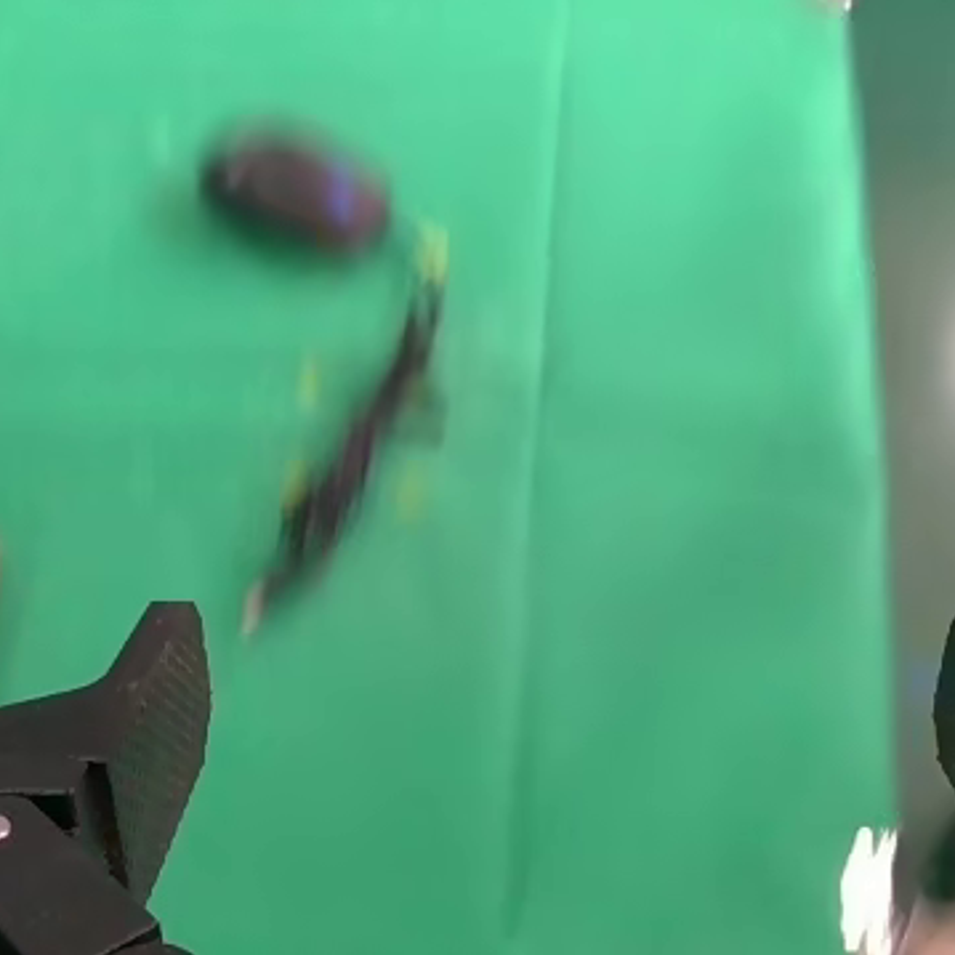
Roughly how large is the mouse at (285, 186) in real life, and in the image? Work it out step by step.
Real size ≈ 10.0 cm
Edge pixels: (207, 165), (389, 215)
Size in pixels = sqrt((389 - 207)^2 + (215 - 165)^2) = 189 px
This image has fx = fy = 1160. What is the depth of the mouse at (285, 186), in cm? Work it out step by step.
Depth = focal length * real size / size in pixels = 1160 * 10.0 / 189 = 61.4 cm
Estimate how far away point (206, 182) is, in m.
0.618
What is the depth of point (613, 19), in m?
0.693
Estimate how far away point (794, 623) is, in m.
0.502
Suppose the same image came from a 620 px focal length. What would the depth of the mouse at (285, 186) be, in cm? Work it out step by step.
Depth = focal length * real size / size in pixels = 620 * 10.0 / 189 = 32.8 cm
